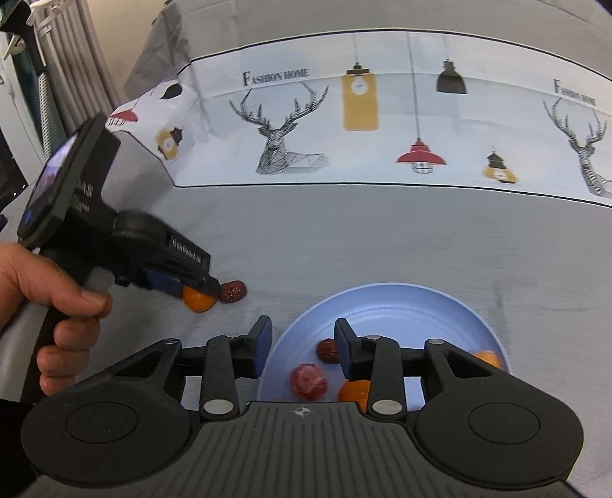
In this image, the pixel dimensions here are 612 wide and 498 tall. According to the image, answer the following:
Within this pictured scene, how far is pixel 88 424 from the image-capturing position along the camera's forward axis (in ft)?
0.134

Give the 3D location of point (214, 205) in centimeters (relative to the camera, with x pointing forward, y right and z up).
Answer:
(43.0, -13.6, 7.9)

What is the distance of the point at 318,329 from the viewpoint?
247mm

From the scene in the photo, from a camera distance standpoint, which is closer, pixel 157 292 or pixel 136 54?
pixel 157 292

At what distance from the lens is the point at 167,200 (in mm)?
454

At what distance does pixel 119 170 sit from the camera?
1.173 feet

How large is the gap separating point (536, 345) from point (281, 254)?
0.967 feet

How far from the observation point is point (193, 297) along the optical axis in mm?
280

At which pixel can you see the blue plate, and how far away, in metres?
[402, 302], 0.246 metres

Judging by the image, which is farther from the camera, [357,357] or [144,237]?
[144,237]

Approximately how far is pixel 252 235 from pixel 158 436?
332 millimetres

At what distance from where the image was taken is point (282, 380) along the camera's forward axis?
21.8cm

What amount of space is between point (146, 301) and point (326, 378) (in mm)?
240

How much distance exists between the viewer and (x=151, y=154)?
41.5 centimetres

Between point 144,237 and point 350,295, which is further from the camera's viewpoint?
point 350,295

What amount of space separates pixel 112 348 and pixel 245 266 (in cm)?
19.4

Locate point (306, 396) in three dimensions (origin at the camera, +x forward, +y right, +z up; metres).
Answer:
(0.195, 0.003, -0.103)

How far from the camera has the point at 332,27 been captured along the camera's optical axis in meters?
0.396
